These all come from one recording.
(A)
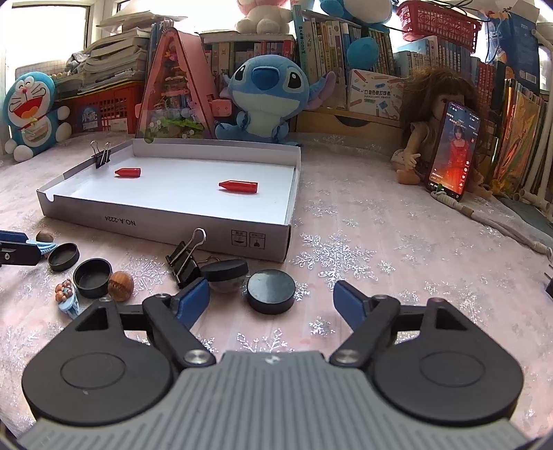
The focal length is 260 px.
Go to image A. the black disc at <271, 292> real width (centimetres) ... 3.1
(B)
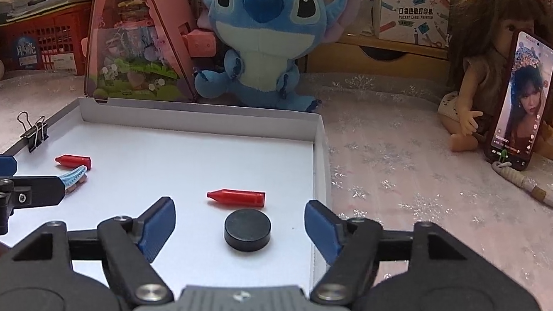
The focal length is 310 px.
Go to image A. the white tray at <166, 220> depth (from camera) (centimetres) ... 19.7
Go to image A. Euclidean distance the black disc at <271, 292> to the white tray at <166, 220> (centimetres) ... 10.3
